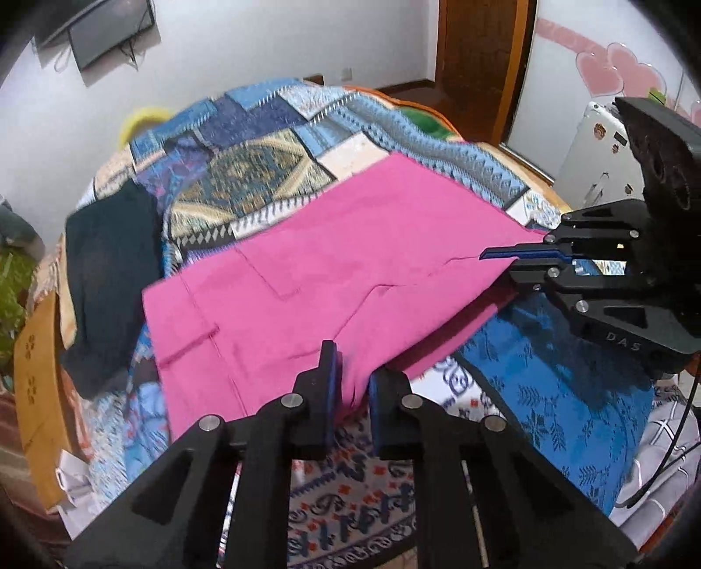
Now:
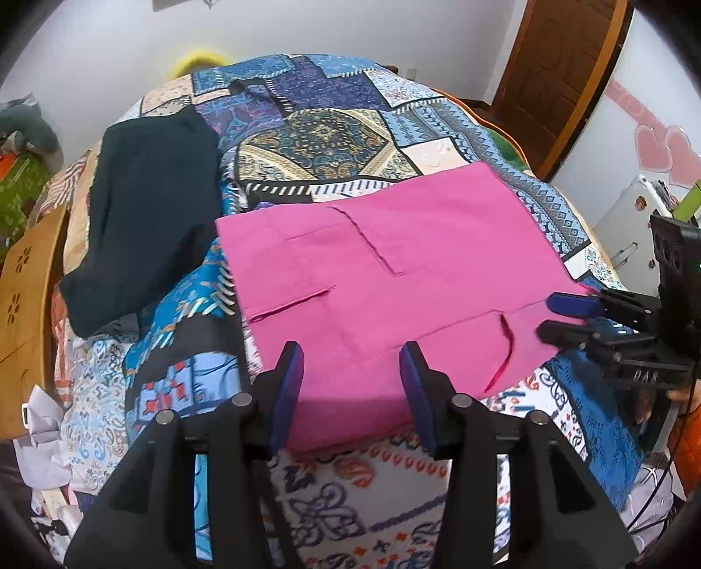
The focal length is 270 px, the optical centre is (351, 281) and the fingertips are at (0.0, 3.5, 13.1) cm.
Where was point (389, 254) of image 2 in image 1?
[277, 280]
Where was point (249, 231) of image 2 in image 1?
[165, 293]
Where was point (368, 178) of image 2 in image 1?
[281, 200]
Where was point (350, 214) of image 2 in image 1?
[246, 252]
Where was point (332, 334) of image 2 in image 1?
[223, 364]
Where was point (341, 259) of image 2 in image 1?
[235, 296]
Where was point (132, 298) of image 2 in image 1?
[115, 359]
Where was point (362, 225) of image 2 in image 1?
[257, 258]
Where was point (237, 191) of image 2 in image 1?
[173, 248]
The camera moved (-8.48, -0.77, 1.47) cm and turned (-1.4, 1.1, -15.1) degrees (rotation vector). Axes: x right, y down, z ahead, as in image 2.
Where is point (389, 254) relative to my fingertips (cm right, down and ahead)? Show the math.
Match in image 1: (277, 280)
Lens distortion: small
With the camera's turn undone = (277, 280) rotated by (1.4, -1.1, 15.1) degrees = (275, 253)
Disparity in x = 275 − 389 = -114 px
Pixels from centre = 275 − 351 = -76 px
Depth = (focal length × move right − pixels from centre × move ahead) ÷ disparity = (270 × (-8.48) − (-76) × 1.47) ÷ (-114) = (-2289.6 − (-111.72)) ÷ (-114) = -2177.88 ÷ (-114) = 19.1 cm
Right of the camera = (x − centre x) × depth ÷ focal length = (389 − 351) × 19.1 ÷ 270 = 2.7 cm
Down from the camera = (y − centre y) × depth ÷ focal length = (254 − 281) × 19.1 ÷ 270 = -1.9 cm
From the fingertips = (right, down, depth) − fingertips = (2.7, -1.9, 19.1) − (0.0, 3.5, 13.1) = (2.7, -5.4, 6.0) cm
Between the fingers? no
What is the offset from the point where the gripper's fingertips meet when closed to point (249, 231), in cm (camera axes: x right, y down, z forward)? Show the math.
Match in image 1: (165, 293)
Lens distortion: too large to triangulate
Depth ≈ 18.0 cm
Right of the camera ≈ -7.2 cm
Down from the camera ≈ -3.6 cm
From the fingertips = (right, down, depth) − fingertips = (-7.2, -3.6, 18.0) − (0.0, 3.5, 13.1) = (-7.2, -7.1, 4.9) cm
Between the fingers? no
